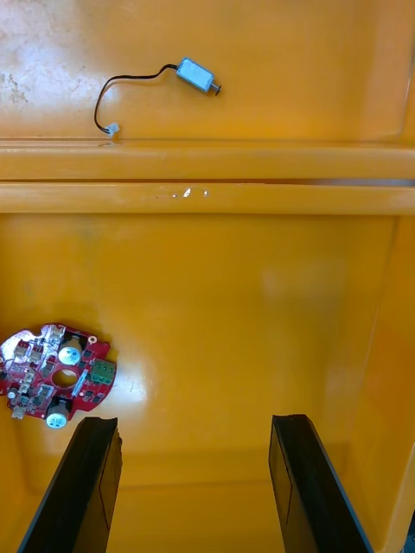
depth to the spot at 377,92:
21.7 centimetres
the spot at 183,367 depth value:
27.7 centimetres
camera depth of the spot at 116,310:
25.7 centimetres
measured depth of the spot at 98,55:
20.1 centimetres
